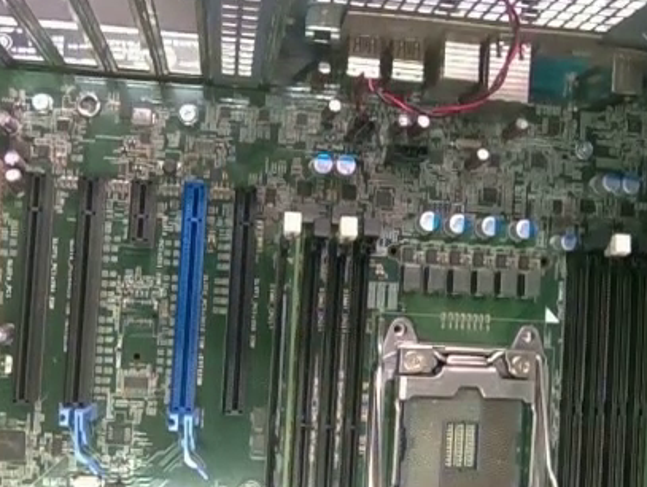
[request] how far apart the spot at pixel <506, 467> and the spot at pixel <555, 457>
Give it in m. Return JSON.
[reply] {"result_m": 0.02}
[request] How far off is the spot at pixel <169, 311> from the spot at pixel <215, 247> in m? Return JSON.
[reply] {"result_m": 0.03}
[request] Distance of the spot at pixel <169, 311> from the lens in m? Return JSON.
[reply] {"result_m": 0.25}
[request] Taking depth into account, what's the distance between the spot at pixel <453, 476> and the spot at pixel <630, 70> in m? Return JSON.
[reply] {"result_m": 0.18}
[request] how far away is the spot at pixel <555, 457> from the camera in this shot
Give it in m. Return JSON.
[reply] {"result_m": 0.27}
[request] please estimate depth for the spot at pixel <375, 167>
Give it in m. Return JSON.
[reply] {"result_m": 0.27}
[request] How far into the scene is the spot at pixel <630, 70>, counting from the camera in m? Return JSON.
[reply] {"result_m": 0.26}
